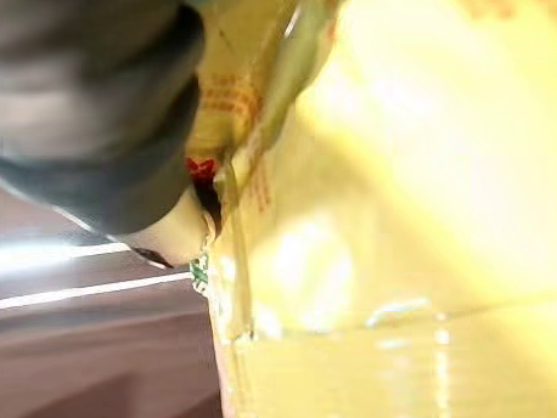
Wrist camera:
Operator: From the camera, how far is the point at [434, 366]?
Robot: 9.9 centimeters.
Operator: Give the depth of the point at [454, 209] relative to the camera.
Robot: 10.3 centimeters.
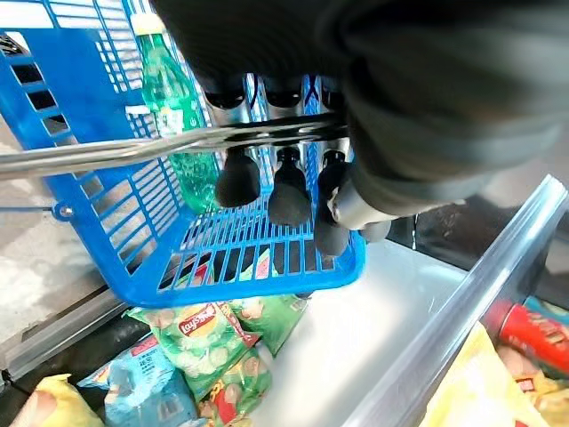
Operator: From the camera, how far is the point at [45, 89]?
Robot: 19.0 centimeters.
Operator: Give the depth of the point at [420, 379] relative to the camera.
Robot: 27.4 centimeters.
